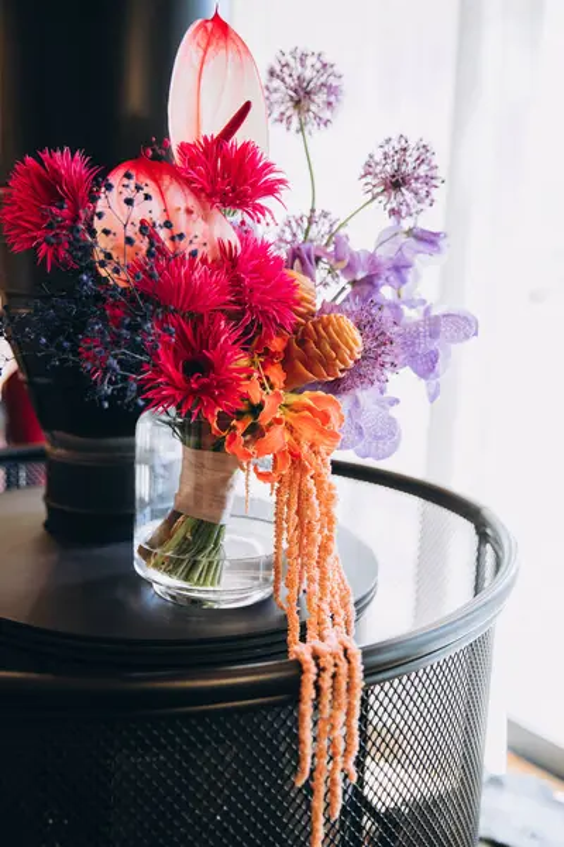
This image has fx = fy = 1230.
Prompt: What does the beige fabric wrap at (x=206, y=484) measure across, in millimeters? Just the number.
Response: 50

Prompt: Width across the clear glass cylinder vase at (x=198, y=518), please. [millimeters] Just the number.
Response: 134

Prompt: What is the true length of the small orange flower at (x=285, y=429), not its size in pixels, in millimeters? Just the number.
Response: 102

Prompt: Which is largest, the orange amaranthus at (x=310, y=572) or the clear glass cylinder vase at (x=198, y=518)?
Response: orange amaranthus

